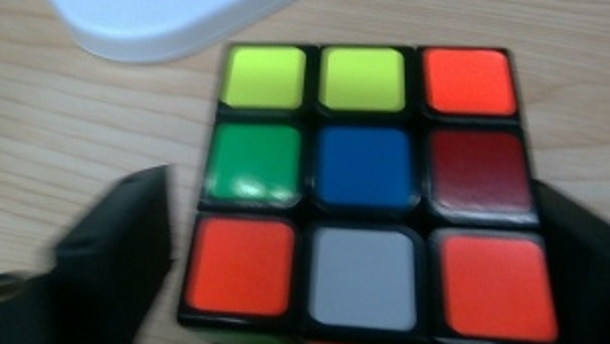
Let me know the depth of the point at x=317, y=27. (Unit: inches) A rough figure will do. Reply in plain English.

The image puts the point at x=317, y=27 at a depth of 7 in.

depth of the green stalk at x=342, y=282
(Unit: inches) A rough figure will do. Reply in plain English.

I don't see any green stalk in this image.

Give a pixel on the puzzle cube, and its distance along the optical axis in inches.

x=369, y=200, 3 in

